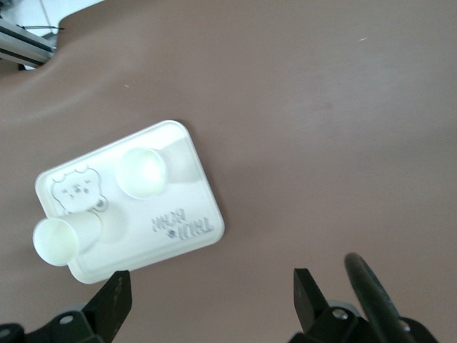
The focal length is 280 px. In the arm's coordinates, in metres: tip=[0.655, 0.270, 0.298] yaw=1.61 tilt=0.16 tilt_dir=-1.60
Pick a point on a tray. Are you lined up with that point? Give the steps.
Tray: at (193, 207)
Where the gripper would land: (251, 189)
Gap right in the picture ≈ -0.099 m
Gap up in the picture ≈ -0.032 m
Picture right, in the arm's axes = (cos(yaw), sin(yaw)) = (cos(1.61), sin(1.61)) = (-0.039, 0.999)
Picture up, in the arm's axes = (-sin(yaw), cos(yaw)) = (-0.999, -0.039)
Move = gap right × picture right + gap up × picture up = -0.099 × (-0.039, 0.999) + (-0.032) × (-0.999, -0.039) = (0.036, -0.098) m
New position = tip + move = (0.655, 0.270) + (0.036, -0.098) = (0.691, 0.172) m
Length of the move = √(0.036² + (-0.098)²) = 0.104 m
Lined up (within 0.02 m)? 0.104 ≥ 0.02, so no
